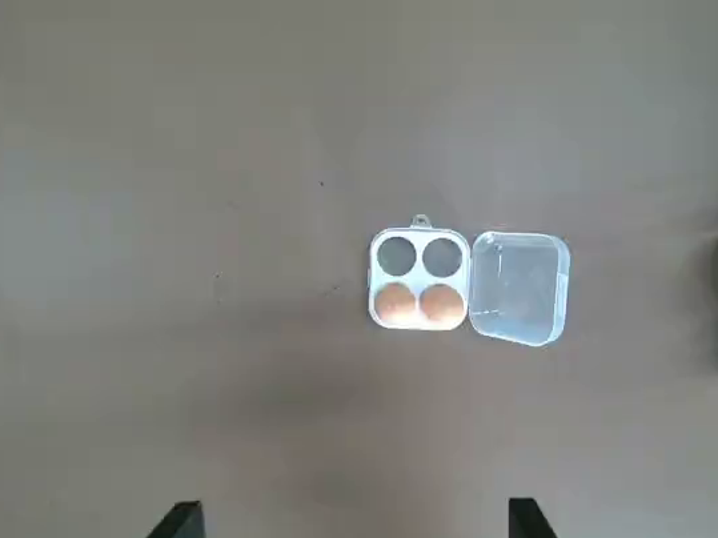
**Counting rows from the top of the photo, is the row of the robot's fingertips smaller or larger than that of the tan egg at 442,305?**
Larger.

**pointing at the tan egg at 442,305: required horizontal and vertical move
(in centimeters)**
6.1 centimetres to the right / 2.8 centimetres up.

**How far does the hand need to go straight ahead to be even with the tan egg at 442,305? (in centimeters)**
37.2 centimetres.

